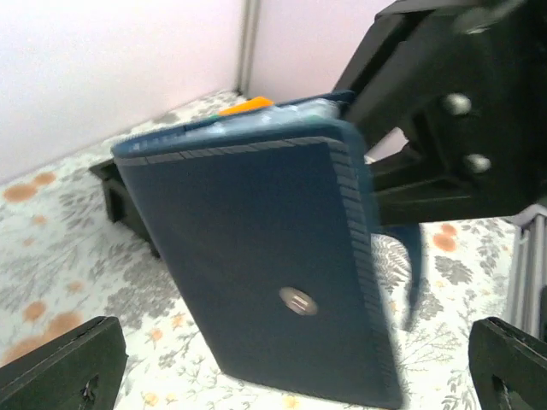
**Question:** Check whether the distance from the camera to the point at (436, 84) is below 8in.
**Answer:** yes

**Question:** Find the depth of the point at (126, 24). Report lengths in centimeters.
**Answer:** The camera is 59.9cm from the point at (126, 24).

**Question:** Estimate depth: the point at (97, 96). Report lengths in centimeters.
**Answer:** Looks like 62.0cm.

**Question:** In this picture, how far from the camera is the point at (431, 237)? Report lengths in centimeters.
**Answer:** 61.5cm from the camera.

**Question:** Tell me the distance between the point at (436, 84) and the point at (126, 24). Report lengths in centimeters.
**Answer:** roughly 62.8cm

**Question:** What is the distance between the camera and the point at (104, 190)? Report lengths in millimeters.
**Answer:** It's about 489mm away.

